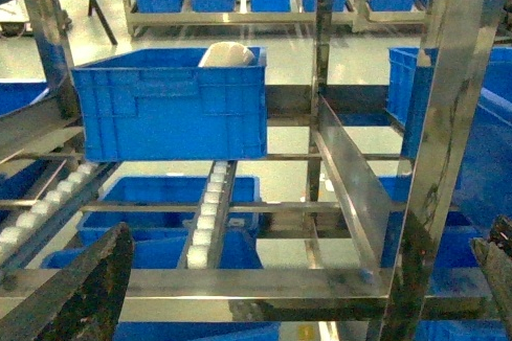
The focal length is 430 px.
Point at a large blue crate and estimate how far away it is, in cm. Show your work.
Position in the image: (152, 106)
Edge pixels: (81, 106), (263, 103)
Size in pixels = √((263 - 81)² + (106 - 103)²) = 182 px
True size ≈ 30.0 cm
Distance = focal length · true size / size in pixels = 430 · 30.0 / 182 = 70.9 cm
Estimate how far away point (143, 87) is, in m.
0.681
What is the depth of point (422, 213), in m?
0.373
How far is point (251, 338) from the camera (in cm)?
65.3
